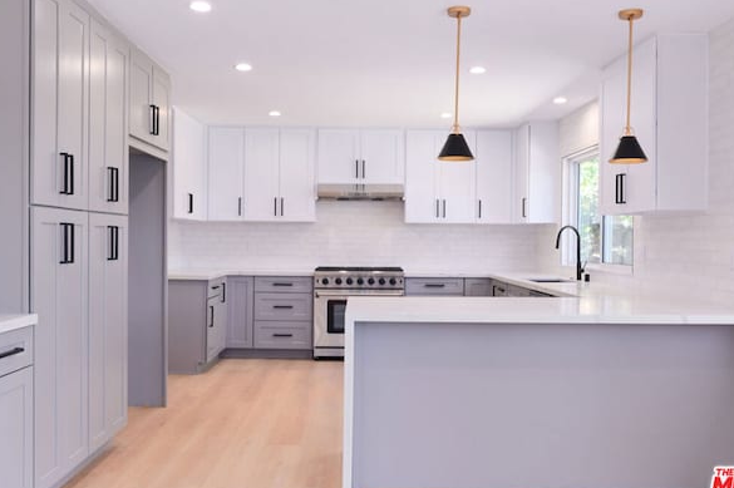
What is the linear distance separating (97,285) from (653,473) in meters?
2.99

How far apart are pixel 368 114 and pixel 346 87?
1.06 m

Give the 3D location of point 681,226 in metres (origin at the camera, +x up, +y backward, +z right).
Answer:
(0.11, -3.68, 1.92)

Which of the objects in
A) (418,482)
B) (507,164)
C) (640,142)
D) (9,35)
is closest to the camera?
(9,35)

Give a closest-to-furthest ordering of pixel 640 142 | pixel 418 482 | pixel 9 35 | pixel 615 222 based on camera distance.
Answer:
pixel 9 35 → pixel 418 482 → pixel 640 142 → pixel 615 222

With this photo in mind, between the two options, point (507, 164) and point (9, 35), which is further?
point (507, 164)

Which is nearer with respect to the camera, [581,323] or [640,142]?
[581,323]

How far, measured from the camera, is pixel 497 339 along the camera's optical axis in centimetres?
300

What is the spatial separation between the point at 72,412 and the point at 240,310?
10.6ft

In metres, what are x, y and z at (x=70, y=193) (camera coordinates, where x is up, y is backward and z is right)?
(0.24, -2.84, -1.39)

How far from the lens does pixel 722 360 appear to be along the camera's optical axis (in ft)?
9.73

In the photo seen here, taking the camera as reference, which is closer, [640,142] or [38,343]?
[38,343]

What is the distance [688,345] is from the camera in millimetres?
2971

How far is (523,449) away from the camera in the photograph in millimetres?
3001

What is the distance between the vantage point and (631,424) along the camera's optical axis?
9.81 ft

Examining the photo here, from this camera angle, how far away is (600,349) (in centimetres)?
299

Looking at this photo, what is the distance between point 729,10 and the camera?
3090 millimetres

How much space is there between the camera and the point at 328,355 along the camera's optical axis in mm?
6102

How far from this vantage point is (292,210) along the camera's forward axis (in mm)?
6419

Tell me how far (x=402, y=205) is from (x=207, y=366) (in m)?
2.71

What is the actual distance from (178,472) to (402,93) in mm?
3188

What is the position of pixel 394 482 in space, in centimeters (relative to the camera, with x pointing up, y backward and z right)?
(-118, -299, 14)

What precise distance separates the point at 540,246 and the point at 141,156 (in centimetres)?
419
